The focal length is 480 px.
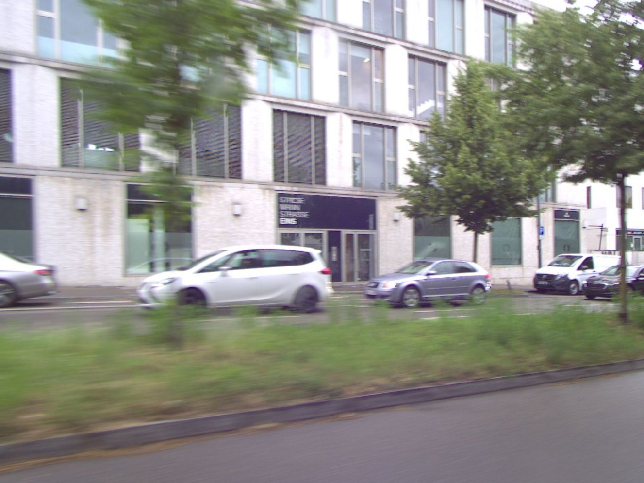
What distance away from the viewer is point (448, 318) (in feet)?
25.0

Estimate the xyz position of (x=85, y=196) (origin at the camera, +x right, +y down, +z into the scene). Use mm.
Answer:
(-9065, -1624, 19441)

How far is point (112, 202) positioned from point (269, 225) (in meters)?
6.42

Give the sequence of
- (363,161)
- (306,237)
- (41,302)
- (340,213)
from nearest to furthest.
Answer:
(41,302) → (340,213) → (306,237) → (363,161)

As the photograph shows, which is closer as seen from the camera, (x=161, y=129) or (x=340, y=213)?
(x=161, y=129)

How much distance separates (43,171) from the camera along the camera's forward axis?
62.1 ft

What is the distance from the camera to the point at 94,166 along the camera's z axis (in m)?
20.1

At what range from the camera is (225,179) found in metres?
21.7

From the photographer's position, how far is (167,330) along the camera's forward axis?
20.7 feet

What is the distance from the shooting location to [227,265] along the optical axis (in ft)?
36.8

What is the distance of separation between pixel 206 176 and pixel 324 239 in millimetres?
6103

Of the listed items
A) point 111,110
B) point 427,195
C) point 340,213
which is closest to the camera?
point 111,110

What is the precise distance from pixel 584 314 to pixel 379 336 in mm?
4225

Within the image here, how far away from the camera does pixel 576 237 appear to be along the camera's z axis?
31.3 m

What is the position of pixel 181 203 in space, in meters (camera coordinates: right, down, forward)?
(-1.57, -0.41, 5.58)

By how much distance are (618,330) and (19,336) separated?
838 cm

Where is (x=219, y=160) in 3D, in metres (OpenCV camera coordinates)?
(-4.50, -3.47, 22.00)

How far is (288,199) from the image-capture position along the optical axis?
22891 millimetres

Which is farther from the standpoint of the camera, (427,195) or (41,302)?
(427,195)

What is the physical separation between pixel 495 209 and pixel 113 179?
15201 mm

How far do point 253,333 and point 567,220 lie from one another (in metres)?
38.3

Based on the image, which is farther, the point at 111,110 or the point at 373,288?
the point at 373,288

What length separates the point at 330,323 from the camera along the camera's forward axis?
7051 mm
